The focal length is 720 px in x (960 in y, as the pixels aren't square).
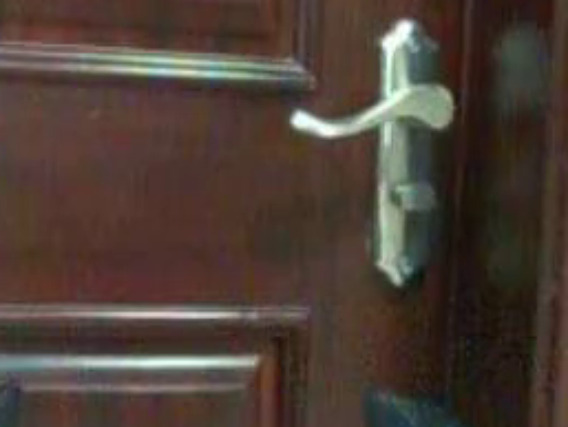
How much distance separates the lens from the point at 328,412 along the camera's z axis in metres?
0.581

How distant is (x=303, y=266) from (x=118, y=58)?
183 millimetres

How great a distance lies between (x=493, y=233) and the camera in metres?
0.557

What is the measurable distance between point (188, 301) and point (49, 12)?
188mm

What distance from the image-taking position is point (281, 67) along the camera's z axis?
1.783 ft

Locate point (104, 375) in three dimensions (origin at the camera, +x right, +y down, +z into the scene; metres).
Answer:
(-0.132, 0.089, 0.522)

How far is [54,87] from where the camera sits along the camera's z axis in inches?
19.36

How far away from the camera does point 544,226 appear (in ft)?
1.695

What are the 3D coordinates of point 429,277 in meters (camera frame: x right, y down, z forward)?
(0.110, 0.036, 0.593)

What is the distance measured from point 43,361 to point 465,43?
0.364 m

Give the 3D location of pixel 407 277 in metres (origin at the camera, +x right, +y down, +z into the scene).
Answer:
(0.091, 0.036, 0.580)

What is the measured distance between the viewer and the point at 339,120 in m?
0.517

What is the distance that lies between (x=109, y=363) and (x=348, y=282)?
0.617 feet

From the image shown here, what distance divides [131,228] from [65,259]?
0.167ft

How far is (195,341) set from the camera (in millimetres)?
542

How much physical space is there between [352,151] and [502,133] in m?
0.105

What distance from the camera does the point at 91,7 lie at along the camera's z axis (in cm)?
49.6

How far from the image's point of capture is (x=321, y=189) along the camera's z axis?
562mm
